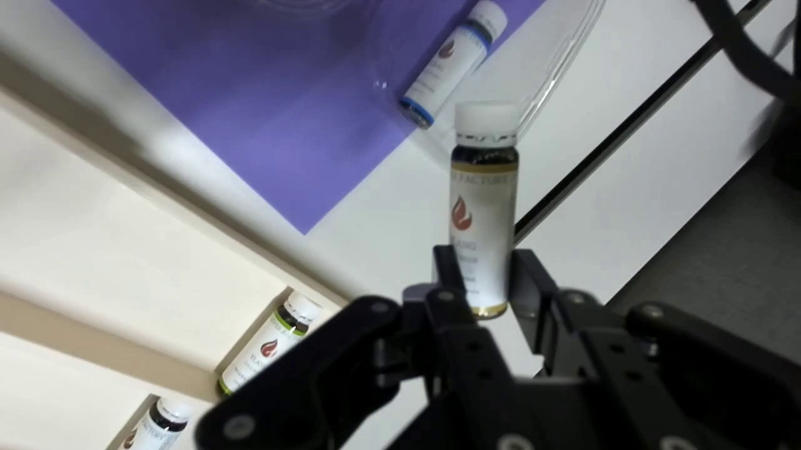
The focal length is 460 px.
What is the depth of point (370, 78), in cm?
26.4
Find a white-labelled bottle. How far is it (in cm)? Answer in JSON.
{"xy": [282, 332], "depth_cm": 27.7}
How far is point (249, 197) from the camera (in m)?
0.260
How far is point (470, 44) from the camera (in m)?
0.266
